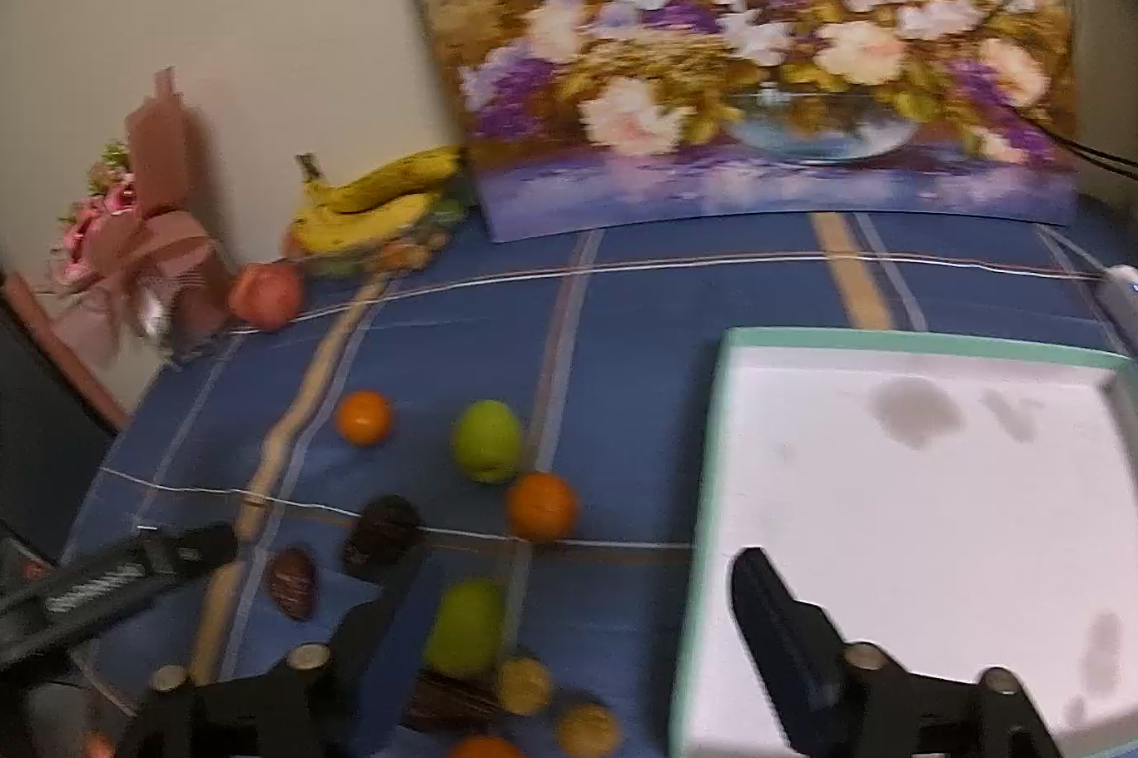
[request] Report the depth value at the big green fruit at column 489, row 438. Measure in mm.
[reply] That's 276 mm.
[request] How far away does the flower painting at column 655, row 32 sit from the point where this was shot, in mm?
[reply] About 310 mm from the camera.
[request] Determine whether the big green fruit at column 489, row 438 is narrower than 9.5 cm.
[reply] Yes
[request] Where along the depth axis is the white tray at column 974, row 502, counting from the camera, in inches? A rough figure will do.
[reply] Close to 8 in.
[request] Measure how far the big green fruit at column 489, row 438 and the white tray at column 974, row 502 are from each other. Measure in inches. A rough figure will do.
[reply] roughly 10 in
